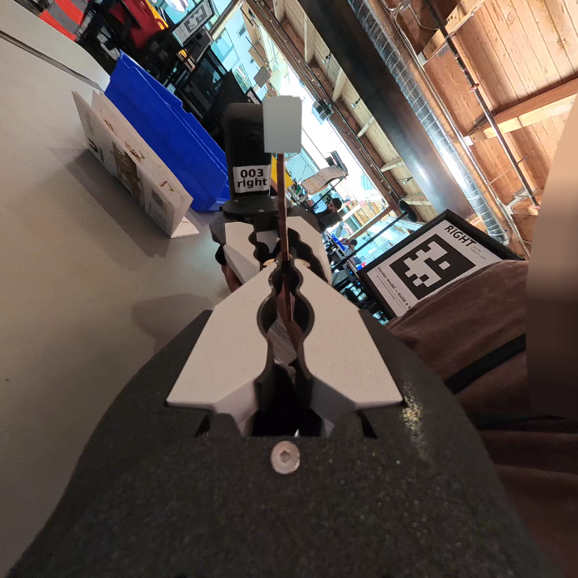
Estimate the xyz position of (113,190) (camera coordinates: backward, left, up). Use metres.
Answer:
(-0.332, 0.241, 0.134)

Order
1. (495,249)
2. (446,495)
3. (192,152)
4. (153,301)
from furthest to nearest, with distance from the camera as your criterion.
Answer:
(495,249)
(192,152)
(153,301)
(446,495)

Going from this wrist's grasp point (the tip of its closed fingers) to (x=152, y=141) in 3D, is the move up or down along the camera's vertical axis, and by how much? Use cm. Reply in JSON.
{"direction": "up", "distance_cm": 27.5}

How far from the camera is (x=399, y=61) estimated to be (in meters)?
2.95

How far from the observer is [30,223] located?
0.21 m

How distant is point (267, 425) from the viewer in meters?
0.26

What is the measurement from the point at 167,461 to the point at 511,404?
1.010 ft

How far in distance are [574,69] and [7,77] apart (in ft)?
13.16

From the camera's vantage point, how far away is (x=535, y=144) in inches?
120.27

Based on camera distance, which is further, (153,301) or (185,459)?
(153,301)

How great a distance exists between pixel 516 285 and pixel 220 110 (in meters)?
2.34

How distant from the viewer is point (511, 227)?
3.59 m

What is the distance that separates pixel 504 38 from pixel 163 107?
4012 millimetres

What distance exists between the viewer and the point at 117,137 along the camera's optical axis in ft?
0.94

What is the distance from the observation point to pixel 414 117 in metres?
3.62

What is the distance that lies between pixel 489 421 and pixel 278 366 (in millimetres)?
222

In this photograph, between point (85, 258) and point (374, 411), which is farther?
point (85, 258)

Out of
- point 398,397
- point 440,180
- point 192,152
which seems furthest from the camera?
point 440,180

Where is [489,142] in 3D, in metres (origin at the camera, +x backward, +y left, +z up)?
(-3.418, -2.824, 2.060)

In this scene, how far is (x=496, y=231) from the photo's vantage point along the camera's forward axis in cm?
356.9

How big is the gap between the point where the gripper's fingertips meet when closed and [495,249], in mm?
651

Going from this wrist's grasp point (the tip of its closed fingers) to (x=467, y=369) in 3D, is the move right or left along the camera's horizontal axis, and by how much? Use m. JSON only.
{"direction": "right", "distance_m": 0.201}

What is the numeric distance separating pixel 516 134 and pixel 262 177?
4.57 metres

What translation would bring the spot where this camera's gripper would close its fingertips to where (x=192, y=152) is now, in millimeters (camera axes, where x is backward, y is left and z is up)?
(-314, 186, 249)

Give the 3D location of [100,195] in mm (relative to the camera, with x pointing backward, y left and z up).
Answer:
(-304, 236, 117)

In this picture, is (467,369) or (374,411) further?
(467,369)

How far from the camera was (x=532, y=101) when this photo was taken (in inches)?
103.56
